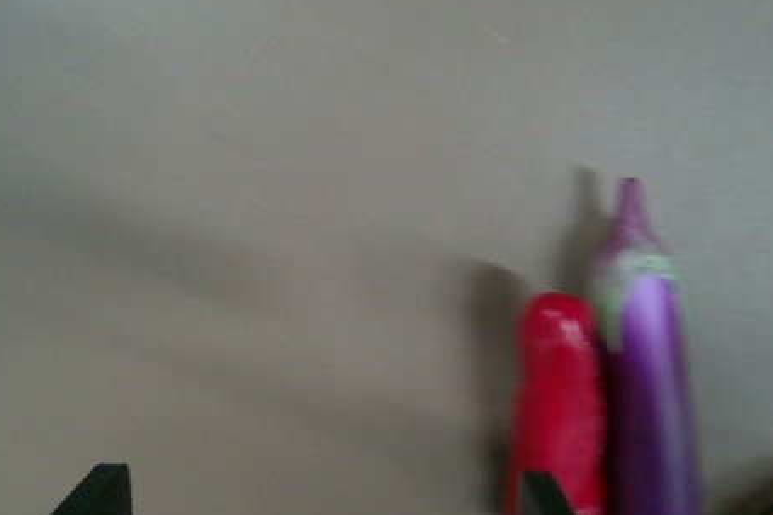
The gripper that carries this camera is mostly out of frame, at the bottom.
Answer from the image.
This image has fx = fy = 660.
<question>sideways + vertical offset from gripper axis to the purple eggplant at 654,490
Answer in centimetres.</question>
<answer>You'd move 14.1 centimetres to the right and 5.3 centimetres down.</answer>
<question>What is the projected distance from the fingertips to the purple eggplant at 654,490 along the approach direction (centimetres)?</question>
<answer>12.9 centimetres forward.</answer>
